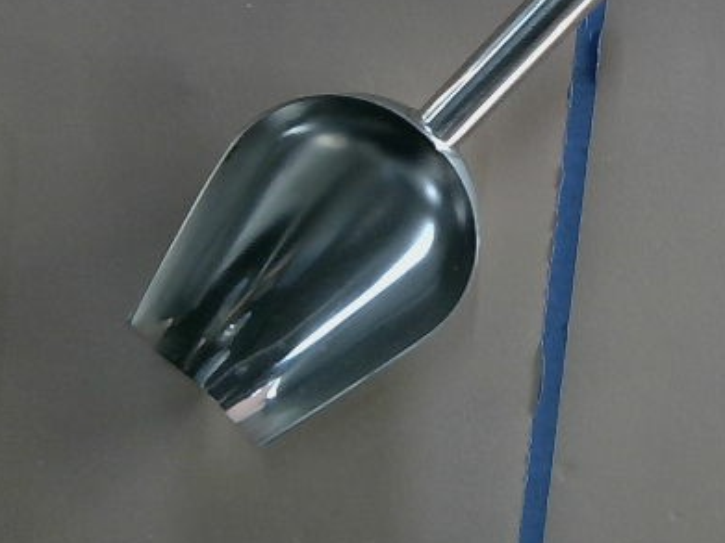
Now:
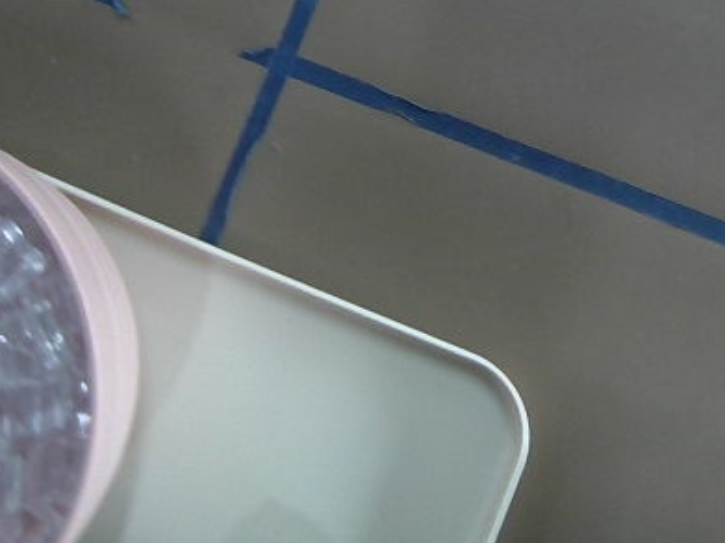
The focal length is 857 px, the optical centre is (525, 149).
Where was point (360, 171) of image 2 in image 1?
out of view
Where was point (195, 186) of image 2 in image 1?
out of view
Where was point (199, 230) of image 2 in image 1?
out of view
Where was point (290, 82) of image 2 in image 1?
out of view
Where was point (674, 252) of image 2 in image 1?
out of view
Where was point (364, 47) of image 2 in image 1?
out of view
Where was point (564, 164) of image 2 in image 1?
out of view
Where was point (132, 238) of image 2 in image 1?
out of view
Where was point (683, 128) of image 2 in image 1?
out of view
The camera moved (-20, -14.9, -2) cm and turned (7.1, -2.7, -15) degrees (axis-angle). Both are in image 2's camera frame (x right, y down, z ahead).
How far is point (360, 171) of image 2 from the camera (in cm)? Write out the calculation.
In image 1: out of view, so can't triangulate
Depth ≈ 38.2 cm
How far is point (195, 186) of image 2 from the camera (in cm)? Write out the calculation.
In image 1: out of view, so can't triangulate
Depth ≈ 38.5 cm
